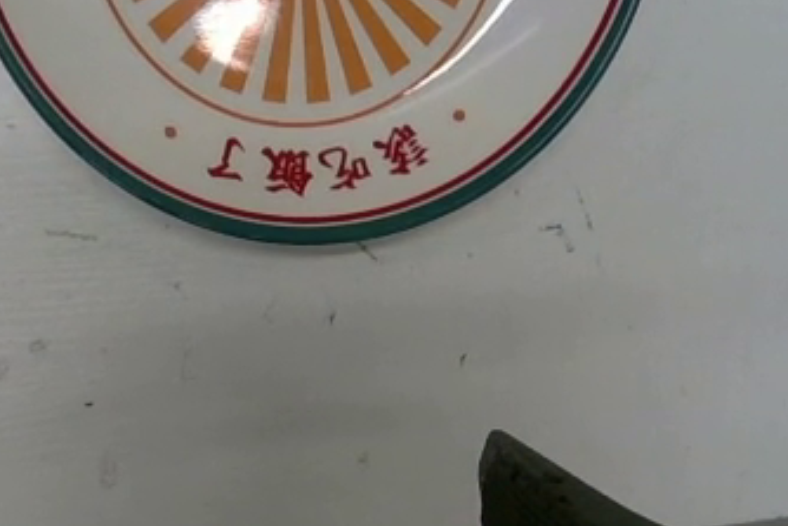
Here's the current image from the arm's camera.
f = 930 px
Before grasping the plate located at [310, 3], does the gripper need to go left? Return a boolean. false
From this vantage point, how far off is the plate? approx. 11in
